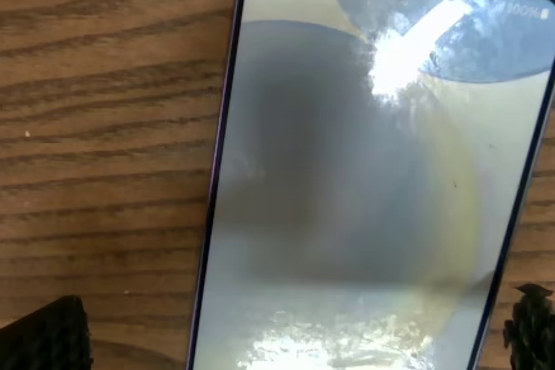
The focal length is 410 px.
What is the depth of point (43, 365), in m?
0.075
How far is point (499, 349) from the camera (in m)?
0.115
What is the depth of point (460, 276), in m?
0.104
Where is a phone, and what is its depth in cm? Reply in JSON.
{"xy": [374, 186], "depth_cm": 10.1}
